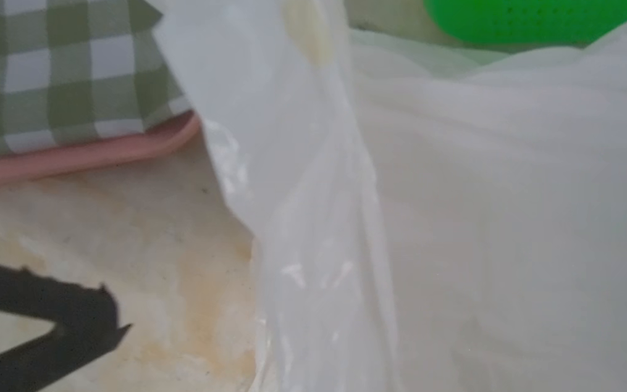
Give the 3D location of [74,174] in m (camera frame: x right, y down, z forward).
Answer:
(-0.132, -0.008, 0.268)

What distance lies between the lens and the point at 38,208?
268mm

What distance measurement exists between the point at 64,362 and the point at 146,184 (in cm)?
15.1

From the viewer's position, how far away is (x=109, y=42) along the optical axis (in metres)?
0.269

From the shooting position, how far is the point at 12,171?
0.855ft

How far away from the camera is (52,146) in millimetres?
260

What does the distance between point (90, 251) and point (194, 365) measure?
0.279ft

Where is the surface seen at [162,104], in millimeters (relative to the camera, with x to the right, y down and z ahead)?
(-78, -44, 251)

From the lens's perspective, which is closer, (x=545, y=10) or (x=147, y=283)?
(x=545, y=10)

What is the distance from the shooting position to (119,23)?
10.66 inches

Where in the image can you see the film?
(314, 226)

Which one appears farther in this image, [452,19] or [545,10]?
[452,19]

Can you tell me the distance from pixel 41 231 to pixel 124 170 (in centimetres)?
5.6

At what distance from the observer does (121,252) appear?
0.253 m

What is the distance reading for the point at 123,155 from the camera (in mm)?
256

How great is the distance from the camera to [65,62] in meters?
0.271

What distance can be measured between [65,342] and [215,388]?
122 mm
